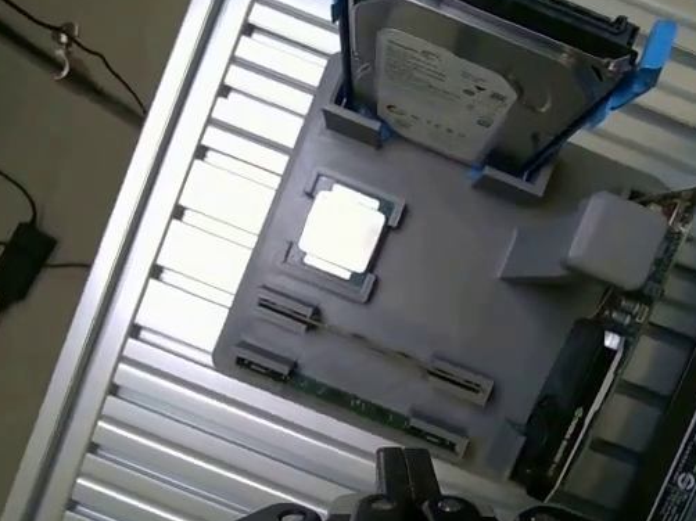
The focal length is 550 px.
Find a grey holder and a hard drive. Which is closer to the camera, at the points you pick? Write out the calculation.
Grey holder: at (473, 276), depth ≈ 32.7 cm
Hard drive: at (473, 74), depth ≈ 21.2 cm
Comparison: 21.2 < 32.7
Answer: hard drive
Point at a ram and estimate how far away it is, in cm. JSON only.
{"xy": [350, 392], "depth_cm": 33.3}
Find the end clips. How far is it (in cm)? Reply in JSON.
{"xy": [455, 381], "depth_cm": 31.3}
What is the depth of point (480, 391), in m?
0.309
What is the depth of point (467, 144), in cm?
28.7
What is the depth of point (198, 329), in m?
0.343
